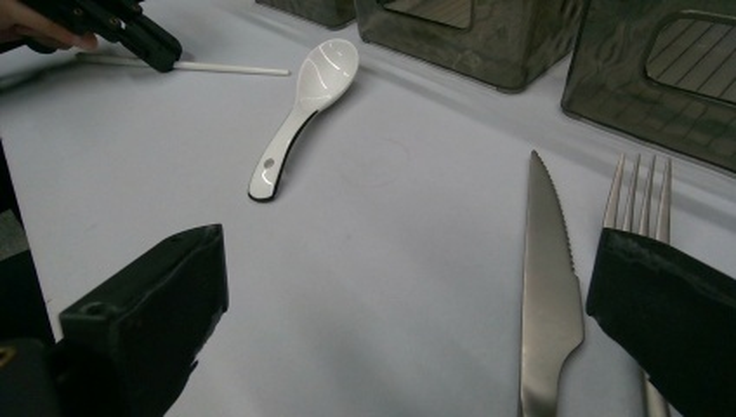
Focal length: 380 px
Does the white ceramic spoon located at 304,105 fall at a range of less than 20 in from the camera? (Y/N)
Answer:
Y
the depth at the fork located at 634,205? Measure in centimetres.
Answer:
The z-distance from the camera to the fork located at 634,205 is 16.3 cm.
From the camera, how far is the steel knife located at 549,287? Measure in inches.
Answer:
The distance from the camera to the steel knife located at 549,287 is 5.7 in.
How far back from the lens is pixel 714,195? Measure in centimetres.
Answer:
From the lens, pixel 714,195 is about 16.0 cm away.
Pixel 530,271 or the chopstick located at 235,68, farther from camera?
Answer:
When pixel 530,271 and the chopstick located at 235,68 are compared by camera distance, the farther is the chopstick located at 235,68.
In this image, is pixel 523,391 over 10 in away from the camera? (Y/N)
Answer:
N
